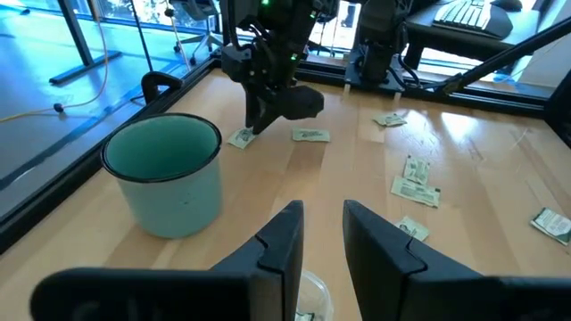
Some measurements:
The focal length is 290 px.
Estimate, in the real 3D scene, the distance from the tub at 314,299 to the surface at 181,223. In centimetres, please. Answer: Approx. 15.1 cm
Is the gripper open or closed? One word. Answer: Open
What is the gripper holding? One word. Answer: Nothing
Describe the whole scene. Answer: A light wooden tabletop with a dark frame has several small packets scattered over it, along with a pale green mug-like container with a black rim and a clear round container near the bottom. Black robot arm parts stand at the far side, with a keyboard on a raised surface behind them. Dark gripper fingers reach in from the bottom edge.
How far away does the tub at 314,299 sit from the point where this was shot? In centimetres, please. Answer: Approx. 26.8 cm
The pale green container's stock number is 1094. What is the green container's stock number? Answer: The green container's stock number is 1094.
